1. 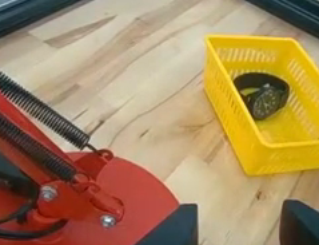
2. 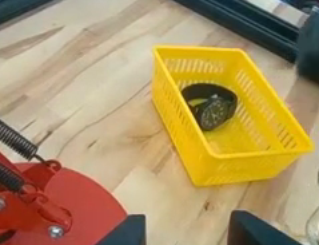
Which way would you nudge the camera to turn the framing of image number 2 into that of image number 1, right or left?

Left.

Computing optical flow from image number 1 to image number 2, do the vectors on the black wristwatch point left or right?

Left.

